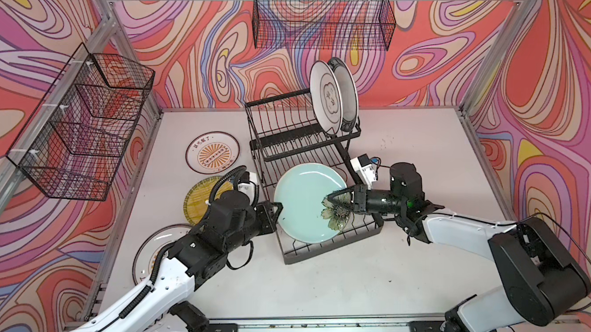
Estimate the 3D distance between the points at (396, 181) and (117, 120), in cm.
71.5
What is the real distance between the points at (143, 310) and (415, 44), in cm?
102.6
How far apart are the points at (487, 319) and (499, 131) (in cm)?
68.5
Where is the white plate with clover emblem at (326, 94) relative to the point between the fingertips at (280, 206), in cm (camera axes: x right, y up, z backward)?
12.0, 28.5, -8.7
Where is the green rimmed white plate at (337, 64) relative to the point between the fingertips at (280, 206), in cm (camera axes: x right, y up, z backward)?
14.8, 36.2, -7.2
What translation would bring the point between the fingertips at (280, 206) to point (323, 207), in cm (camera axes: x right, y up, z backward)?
10.6, -0.6, -2.4
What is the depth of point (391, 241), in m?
0.91
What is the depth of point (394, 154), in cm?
114.3
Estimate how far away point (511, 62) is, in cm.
102.5
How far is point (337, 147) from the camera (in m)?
1.07
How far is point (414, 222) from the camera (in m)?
0.68
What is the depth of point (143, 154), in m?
1.16
